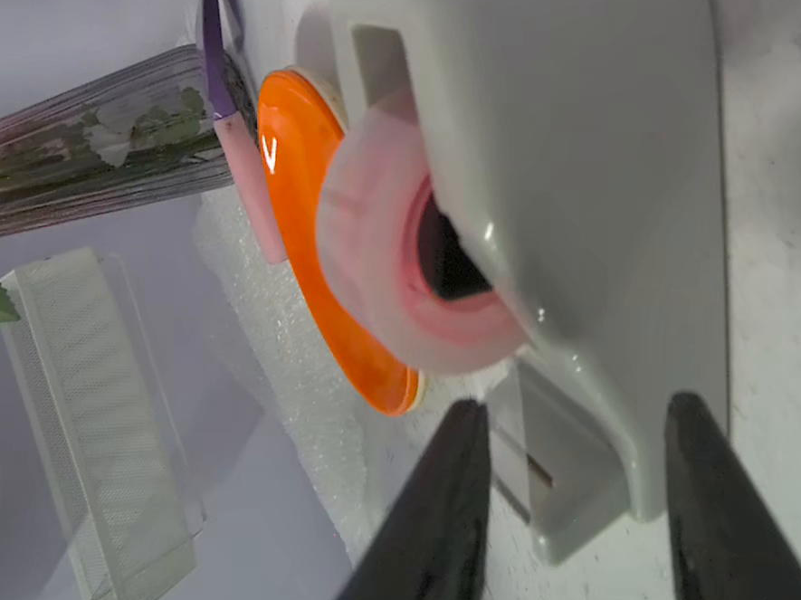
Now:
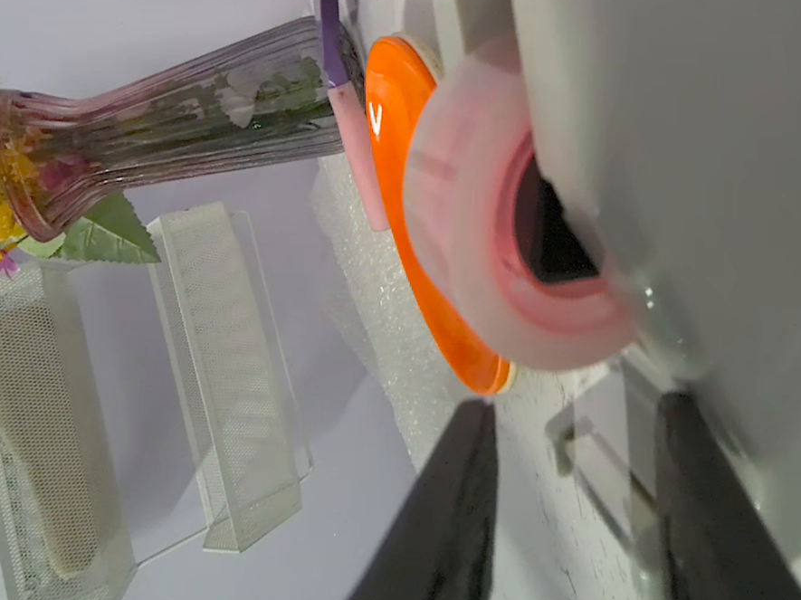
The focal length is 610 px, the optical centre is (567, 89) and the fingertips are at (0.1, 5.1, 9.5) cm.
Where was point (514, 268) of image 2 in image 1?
[419, 290]
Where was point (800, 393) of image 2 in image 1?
[664, 366]
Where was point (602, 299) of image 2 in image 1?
[496, 309]
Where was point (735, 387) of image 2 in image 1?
[613, 370]
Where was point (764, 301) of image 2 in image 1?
[630, 295]
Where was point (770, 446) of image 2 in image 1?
[643, 412]
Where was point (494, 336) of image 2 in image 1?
[405, 351]
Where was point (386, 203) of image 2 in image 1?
[283, 235]
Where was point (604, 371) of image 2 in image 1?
[504, 371]
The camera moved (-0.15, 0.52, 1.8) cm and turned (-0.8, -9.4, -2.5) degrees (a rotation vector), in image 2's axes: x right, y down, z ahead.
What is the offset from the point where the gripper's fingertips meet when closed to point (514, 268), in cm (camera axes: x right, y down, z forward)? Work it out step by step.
In image 1: (419, 290)
Lens distortion: small
Corrected for the turn = (419, 290) rotated by (0.8, 9.4, 2.5) degrees = (514, 271)
Disparity in y = 271 − 268 = 3 px, too small to triangulate
Depth ≈ 8.4 cm
Right of the camera ≈ -0.7 cm
Down from the camera ≈ 2.3 cm
From the fingertips = (right, down, depth) − fingertips = (-0.7, 2.3, 8.4) − (0.1, 5.1, 9.5) = (-0.8, -2.8, -1.1) cm
Would the fingertips close on that exact spot? no
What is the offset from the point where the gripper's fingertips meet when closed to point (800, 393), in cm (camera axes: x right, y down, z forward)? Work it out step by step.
In image 1: (664, 366)
Lens distortion: small
Corrected for the turn = (664, 366) rotated by (0.8, 9.4, 2.5) degrees = (757, 373)
Disparity in x = 757 − 800 = -43 px
Pixels from centre = 757 − 567 = 190 px
Depth = (focal length × move right − pixels from centre × move ahead) / disparity = (610 × (-0.15) − 190 × 1.8) / (-43) = (-91.5 − 342) / (-43) = -433.5 / (-43) = 10.1 cm
Right of the camera ≈ 3.9 cm
Down from the camera ≈ 4.7 cm
From the fingertips = (right, down, depth) − fingertips = (3.9, 4.7, 10.1) − (0.1, 5.1, 9.5) = (3.8, -0.4, 0.6) cm
Would the fingertips close on that exact spot? maybe
